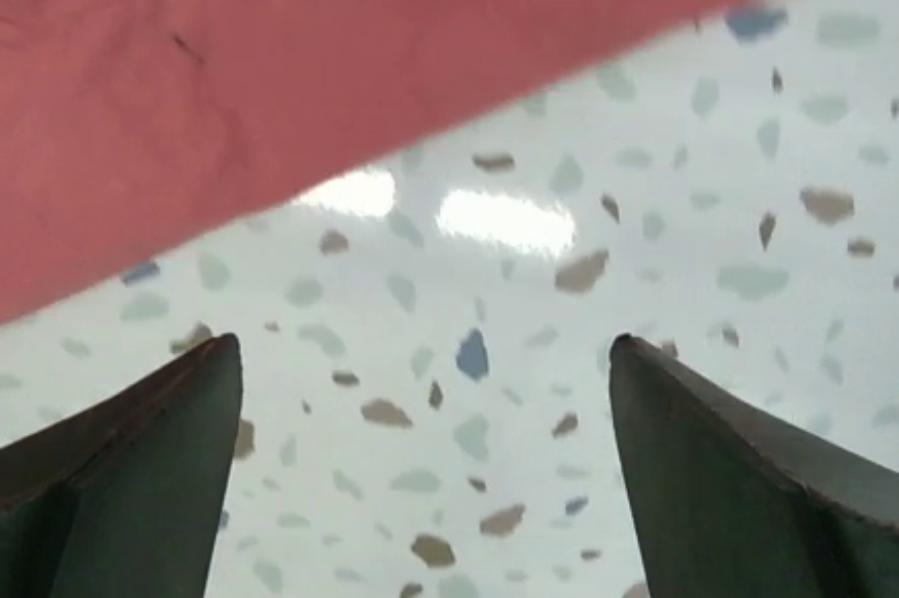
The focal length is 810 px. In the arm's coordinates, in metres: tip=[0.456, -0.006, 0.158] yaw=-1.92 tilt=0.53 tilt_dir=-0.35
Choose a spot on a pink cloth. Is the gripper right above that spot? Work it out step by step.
Pink cloth: at (97, 27)
Going straight down, the gripper lands at: (429, 160)
Error right in the image ≈ -0.109 m
Error up in the image ≈ 0.047 m
Image right, in the arm's axes = (cos(yaw), sin(yaw)) = (cos(-1.92), sin(-1.92)) = (-0.342, -0.940)
Image up, in the arm's axes = (-sin(yaw), cos(yaw)) = (0.940, -0.342)
Move = error right · image right + error up · image up = -0.109 · (-0.342, -0.940) + 0.047 · (0.940, -0.342) = (0.081, 0.086) m
Target = tip + move = (0.456, -0.006) + (0.081, 0.086) = (0.537, 0.080) m
Distance to move = √(0.081² + 0.086²) = 0.118 m
Lined up (within 0.02 m)? 0.118 ≥ 0.02, so no
